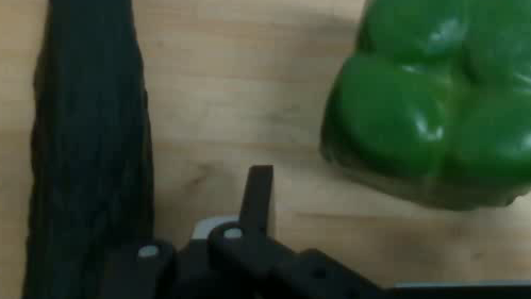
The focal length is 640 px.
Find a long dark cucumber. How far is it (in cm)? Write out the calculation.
Position in the image: (86, 142)
Opposite edges: (35, 106), (147, 115)
Apparent size = √((147 − 35)² + (115 − 106)²) = 112 px
Actual size ≈ 3.6 cm
Distance = focal length × actual size / apparent size = 640 × 3.6 / 112 = 20.6 cm
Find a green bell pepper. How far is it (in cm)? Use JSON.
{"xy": [453, 86], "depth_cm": 16.9}
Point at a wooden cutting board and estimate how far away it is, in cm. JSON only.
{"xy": [245, 66], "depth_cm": 24.3}
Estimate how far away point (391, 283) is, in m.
0.219
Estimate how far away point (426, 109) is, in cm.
16.4
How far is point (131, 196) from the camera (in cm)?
19.6
